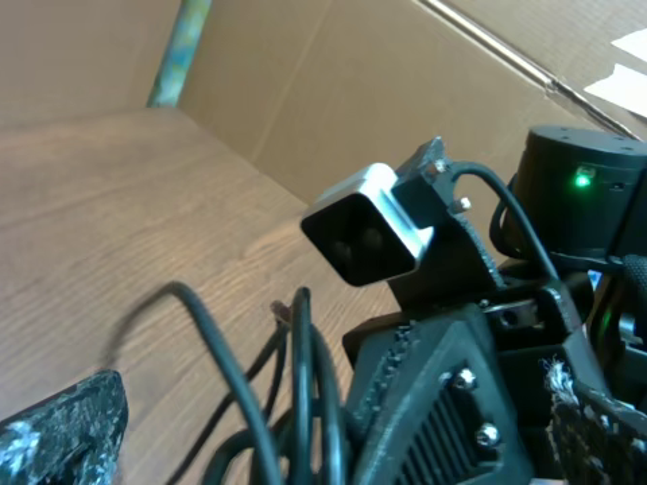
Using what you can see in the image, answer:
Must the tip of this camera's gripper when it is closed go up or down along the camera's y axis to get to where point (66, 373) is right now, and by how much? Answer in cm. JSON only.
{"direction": "down", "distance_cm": 9.7}

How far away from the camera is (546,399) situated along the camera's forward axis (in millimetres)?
153

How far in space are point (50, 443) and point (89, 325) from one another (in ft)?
1.57

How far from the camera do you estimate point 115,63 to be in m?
0.76

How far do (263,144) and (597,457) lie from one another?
88.5 cm

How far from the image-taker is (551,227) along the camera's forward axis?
0.661 feet

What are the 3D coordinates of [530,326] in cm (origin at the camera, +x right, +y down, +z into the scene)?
(7.6, 3.1, 15.6)

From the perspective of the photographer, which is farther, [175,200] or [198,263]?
[175,200]

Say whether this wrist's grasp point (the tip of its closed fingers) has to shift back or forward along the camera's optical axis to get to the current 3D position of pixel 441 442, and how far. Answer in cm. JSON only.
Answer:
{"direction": "forward", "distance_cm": 4.6}

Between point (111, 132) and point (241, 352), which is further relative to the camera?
point (111, 132)

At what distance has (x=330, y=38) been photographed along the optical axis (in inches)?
30.55

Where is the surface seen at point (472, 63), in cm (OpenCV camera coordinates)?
(24.3, -29.1, 69.9)

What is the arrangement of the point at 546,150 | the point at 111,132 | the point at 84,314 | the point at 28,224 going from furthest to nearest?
the point at 111,132, the point at 28,224, the point at 84,314, the point at 546,150

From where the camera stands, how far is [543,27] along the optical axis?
25.31 inches

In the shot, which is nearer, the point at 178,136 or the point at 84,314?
the point at 84,314

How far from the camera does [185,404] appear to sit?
18.91 inches

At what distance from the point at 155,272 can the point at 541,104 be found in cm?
63.4

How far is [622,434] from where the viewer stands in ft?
0.23

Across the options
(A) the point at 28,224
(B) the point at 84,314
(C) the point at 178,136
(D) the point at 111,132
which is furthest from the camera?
(C) the point at 178,136

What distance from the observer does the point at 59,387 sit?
17.11 inches

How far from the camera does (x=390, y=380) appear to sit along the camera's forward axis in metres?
0.15

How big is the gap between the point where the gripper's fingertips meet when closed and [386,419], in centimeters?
4.5

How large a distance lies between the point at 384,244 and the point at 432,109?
65.0cm

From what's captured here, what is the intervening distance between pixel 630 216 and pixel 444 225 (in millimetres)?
97

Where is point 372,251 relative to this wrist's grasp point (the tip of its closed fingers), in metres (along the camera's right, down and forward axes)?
(0.015, -0.030, 0.076)

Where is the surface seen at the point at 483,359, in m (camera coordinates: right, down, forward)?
(0.057, 0.041, 0.152)

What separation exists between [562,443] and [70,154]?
76.5cm
